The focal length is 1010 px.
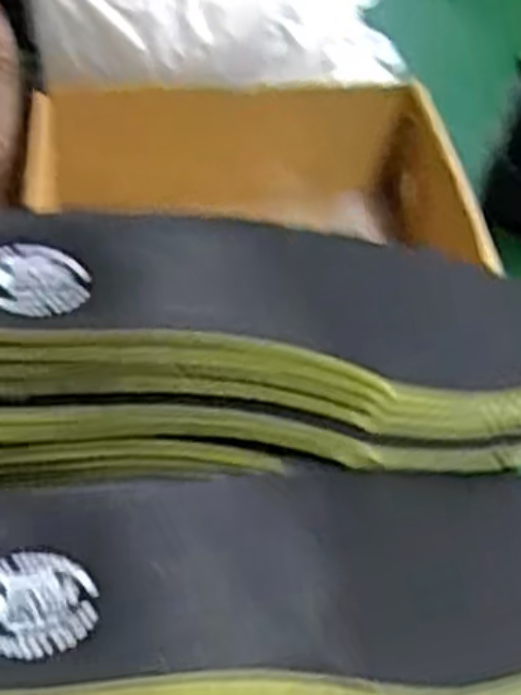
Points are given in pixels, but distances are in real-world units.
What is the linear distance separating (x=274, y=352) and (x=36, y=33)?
40.5 centimetres

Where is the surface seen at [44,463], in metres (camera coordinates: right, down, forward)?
(-0.092, 0.049, 0.431)

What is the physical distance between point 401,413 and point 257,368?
71mm

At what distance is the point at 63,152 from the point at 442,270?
16.92 inches

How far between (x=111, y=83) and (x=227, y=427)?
0.367 metres

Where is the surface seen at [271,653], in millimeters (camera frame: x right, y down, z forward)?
(4, 105, 350)

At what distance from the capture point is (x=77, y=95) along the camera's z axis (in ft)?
2.364

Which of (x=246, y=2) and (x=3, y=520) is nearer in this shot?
(x=3, y=520)

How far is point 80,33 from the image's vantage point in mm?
691

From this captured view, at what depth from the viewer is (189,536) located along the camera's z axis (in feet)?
1.243

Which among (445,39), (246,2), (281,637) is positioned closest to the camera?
(281,637)

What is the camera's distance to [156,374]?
1.328 ft

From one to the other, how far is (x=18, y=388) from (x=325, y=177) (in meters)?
0.478

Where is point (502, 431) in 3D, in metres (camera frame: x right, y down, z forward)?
(0.107, 0.037, 0.447)

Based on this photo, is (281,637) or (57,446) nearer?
(281,637)

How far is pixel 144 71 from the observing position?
0.698 meters

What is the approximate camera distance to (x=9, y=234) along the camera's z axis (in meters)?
0.420

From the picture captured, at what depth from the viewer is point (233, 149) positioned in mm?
798

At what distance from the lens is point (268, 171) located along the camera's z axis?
32.87 inches

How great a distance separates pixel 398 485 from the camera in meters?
0.432

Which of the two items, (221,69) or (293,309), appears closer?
(293,309)

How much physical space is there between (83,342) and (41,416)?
0.039 metres

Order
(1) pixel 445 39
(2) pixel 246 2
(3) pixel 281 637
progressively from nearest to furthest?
1. (3) pixel 281 637
2. (2) pixel 246 2
3. (1) pixel 445 39
